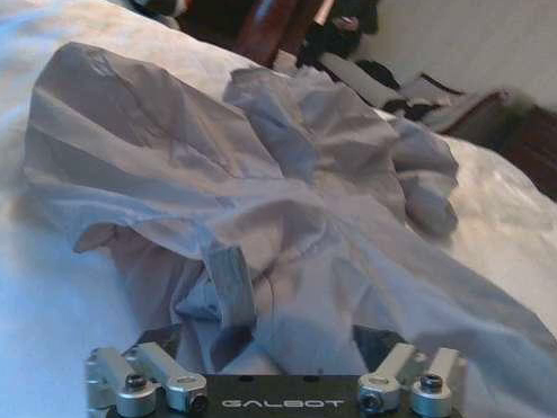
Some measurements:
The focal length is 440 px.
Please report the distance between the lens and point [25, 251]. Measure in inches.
About 11.8 in.
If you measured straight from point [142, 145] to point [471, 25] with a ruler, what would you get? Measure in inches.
Just about 164.3 in.
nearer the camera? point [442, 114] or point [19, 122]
I'd say point [19, 122].
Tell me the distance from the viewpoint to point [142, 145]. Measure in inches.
Looks like 17.1 in.
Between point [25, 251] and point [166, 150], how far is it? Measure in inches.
I get 7.3 in.
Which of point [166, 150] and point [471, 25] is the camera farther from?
Point [471, 25] sits farther back.
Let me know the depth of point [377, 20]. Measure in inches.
Depth: 172.4 in.
